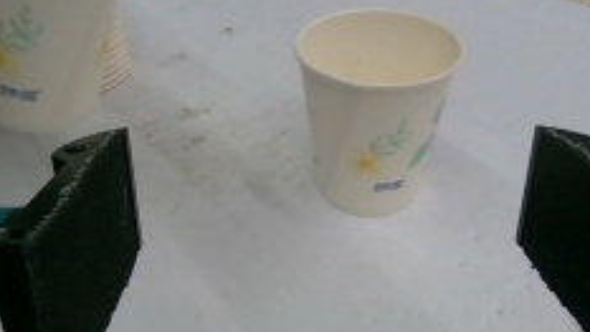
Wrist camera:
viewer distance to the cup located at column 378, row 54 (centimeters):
27.2
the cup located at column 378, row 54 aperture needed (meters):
0.055
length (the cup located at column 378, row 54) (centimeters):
9.8
